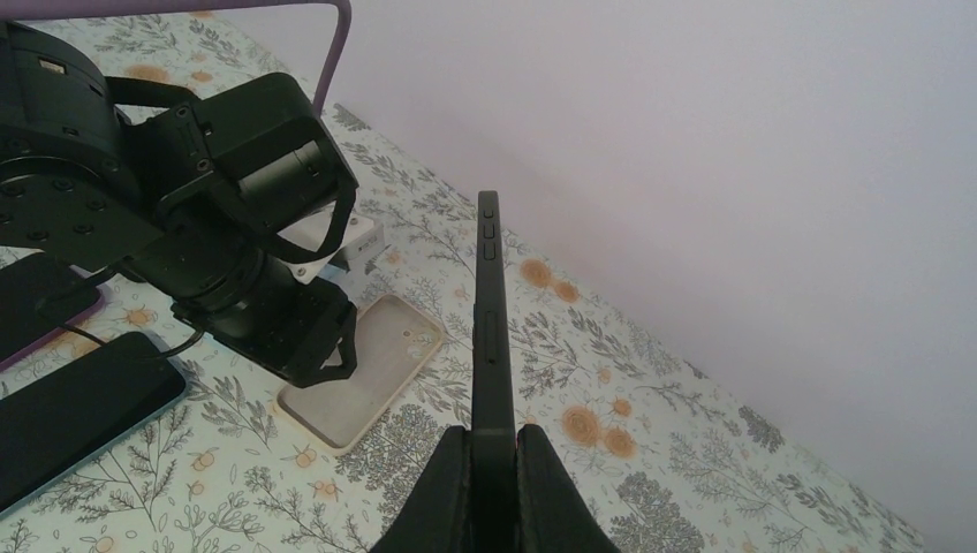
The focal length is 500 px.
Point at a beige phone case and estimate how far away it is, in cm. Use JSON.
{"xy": [336, 408], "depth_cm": 40.5}
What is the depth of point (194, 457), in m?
0.351
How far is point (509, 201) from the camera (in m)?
0.576
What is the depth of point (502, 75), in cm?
49.2
